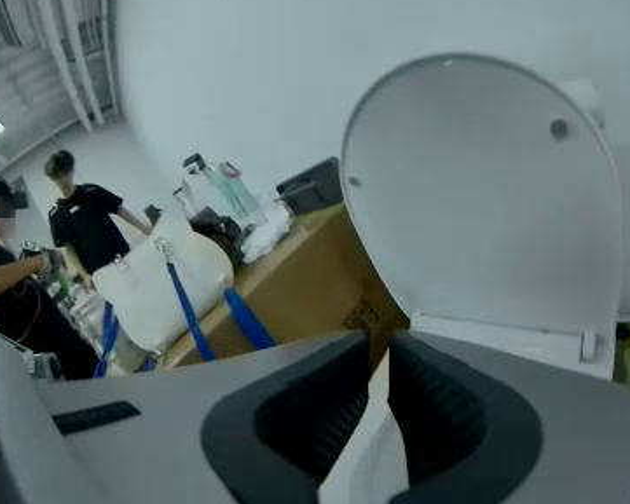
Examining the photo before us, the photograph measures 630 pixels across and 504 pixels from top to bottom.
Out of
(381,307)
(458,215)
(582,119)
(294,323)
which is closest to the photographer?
(582,119)

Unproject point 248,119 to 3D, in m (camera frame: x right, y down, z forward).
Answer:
(-0.268, -0.489, 0.929)

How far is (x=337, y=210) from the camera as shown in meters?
0.57

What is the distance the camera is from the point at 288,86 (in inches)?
26.45

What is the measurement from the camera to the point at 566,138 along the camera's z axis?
148 mm

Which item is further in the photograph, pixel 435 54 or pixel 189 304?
pixel 189 304

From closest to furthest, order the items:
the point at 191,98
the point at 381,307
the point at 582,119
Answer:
1. the point at 582,119
2. the point at 381,307
3. the point at 191,98

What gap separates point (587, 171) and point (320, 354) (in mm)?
259

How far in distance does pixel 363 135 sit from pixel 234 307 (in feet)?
1.09

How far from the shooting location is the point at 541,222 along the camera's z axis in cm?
21.0

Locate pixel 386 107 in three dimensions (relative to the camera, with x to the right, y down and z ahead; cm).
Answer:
(8.1, -17.1, 27.3)

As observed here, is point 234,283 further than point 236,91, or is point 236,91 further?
point 236,91

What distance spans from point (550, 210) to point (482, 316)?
22.8 centimetres

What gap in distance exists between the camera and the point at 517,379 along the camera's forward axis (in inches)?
2.43

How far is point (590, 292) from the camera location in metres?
0.20

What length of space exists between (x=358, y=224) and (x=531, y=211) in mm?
274

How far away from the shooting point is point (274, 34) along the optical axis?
1.881 feet

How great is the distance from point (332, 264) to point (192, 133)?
1376mm

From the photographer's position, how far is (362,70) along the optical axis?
0.48 metres

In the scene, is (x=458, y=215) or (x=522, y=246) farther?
(x=458, y=215)

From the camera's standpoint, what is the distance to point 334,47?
48.7cm

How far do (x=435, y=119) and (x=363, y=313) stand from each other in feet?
1.52

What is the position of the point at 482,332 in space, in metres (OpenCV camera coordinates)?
(0.262, 0.141, 0.374)
